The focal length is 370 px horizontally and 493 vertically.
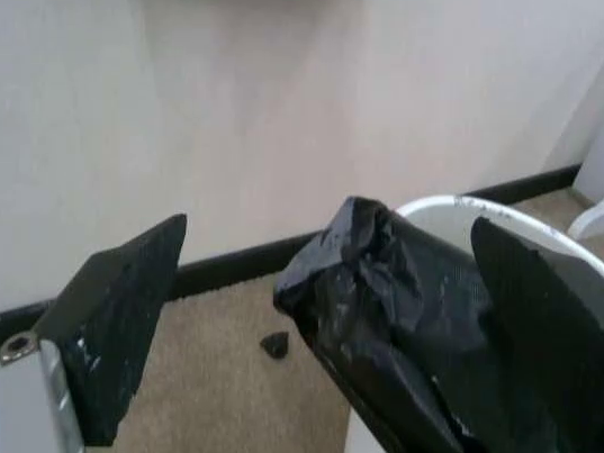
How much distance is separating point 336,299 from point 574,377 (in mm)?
232

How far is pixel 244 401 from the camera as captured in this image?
1.714ft

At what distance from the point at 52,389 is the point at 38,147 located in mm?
466

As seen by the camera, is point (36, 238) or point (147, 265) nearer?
point (147, 265)

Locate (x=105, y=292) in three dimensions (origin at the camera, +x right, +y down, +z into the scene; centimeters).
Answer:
(-4.6, 1.2, 8.4)

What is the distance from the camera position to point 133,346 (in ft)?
0.309

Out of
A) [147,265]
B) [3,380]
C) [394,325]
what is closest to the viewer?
[3,380]

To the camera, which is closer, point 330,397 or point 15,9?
point 15,9

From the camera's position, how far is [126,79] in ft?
1.449

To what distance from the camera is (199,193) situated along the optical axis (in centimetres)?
55.6

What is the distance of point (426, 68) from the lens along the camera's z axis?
2.074ft

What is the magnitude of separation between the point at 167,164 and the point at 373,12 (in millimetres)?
346

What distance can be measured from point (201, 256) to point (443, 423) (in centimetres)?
46.3

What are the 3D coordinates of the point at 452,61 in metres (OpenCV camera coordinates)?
(0.269, -0.220, 0.649)

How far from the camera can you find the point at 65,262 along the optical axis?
51.3cm

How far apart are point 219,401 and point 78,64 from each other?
37.2 centimetres

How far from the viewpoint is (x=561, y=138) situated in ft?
3.030

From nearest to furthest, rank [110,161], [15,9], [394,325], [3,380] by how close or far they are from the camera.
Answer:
[3,380] → [394,325] → [15,9] → [110,161]

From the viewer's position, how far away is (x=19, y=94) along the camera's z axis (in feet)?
1.320

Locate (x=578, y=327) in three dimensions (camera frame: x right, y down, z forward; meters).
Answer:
(0.057, 0.016, 0.074)

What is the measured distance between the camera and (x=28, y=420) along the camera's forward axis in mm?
61

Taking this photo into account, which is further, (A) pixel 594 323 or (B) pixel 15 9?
(B) pixel 15 9

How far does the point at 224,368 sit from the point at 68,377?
1.645ft
